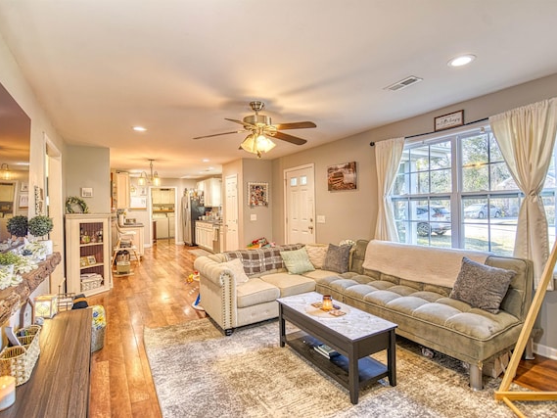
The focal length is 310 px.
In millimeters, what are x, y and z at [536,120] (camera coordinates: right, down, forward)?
(2255, -767, 2635)

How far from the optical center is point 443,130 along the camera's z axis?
3457mm

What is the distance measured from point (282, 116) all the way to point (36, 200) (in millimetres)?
2582

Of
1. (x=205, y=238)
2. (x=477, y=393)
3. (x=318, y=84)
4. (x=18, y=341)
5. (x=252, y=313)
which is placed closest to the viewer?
(x=18, y=341)

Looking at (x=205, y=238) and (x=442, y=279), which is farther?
(x=205, y=238)

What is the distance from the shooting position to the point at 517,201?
2.92m

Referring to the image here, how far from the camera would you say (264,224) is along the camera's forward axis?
6767 mm

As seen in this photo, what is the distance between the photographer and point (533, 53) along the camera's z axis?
2.22 meters

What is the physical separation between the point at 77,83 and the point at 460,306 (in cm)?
378

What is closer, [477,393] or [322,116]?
[477,393]

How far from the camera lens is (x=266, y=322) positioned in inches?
140

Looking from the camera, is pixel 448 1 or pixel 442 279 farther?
pixel 442 279

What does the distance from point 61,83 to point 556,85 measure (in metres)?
4.22

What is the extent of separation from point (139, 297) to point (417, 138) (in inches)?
176

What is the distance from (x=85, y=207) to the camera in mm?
5087

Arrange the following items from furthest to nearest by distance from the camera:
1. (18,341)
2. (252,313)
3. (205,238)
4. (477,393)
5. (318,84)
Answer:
(205,238) > (252,313) > (318,84) > (477,393) > (18,341)

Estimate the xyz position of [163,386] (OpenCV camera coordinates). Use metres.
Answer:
(-0.87, 1.34, 2.33)

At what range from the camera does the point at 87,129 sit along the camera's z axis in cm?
412

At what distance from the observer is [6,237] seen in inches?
66.1

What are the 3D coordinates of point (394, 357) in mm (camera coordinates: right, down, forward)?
(856, 1102, 2251)

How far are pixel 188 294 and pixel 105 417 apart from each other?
2.74m

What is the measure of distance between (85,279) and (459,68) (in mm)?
5529

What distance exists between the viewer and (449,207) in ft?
11.5
